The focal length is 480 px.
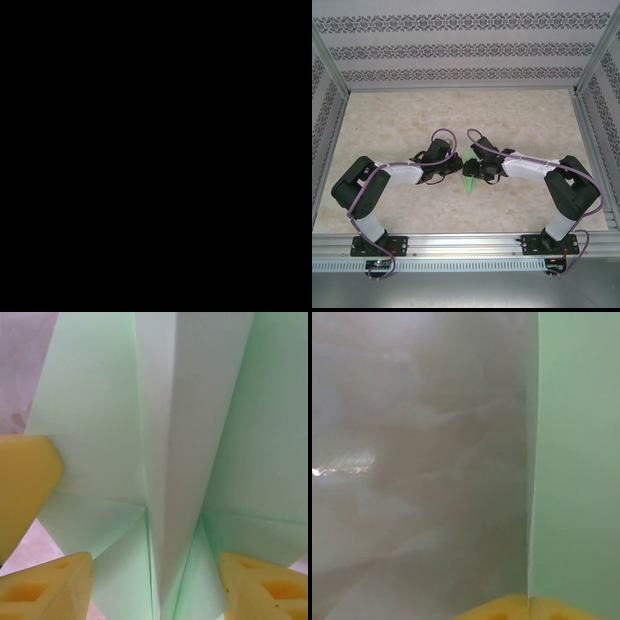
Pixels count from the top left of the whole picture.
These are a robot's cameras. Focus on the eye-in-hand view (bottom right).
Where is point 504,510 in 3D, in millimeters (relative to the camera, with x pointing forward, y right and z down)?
(134, 11, 12)

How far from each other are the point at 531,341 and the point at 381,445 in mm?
52

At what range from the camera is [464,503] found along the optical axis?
5.00 inches

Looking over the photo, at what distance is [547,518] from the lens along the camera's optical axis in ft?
0.390

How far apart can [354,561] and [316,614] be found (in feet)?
0.044

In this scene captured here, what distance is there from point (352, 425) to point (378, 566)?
0.033 meters

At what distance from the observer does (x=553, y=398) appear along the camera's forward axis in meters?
0.123

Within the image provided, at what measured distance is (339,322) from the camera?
0.351 ft

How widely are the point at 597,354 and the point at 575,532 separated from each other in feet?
0.157

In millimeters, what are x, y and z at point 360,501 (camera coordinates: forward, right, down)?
(112, -23, 8)

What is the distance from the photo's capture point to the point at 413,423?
0.118 metres

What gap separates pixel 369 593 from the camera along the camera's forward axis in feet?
0.375

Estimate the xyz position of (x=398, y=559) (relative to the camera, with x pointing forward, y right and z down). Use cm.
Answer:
(11.8, -1.6, 2.2)

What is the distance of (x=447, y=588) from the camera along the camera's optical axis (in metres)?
0.125

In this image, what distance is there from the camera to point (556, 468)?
0.392ft

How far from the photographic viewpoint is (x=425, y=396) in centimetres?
11.9

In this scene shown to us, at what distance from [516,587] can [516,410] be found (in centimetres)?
5.1

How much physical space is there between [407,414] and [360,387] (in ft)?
0.041
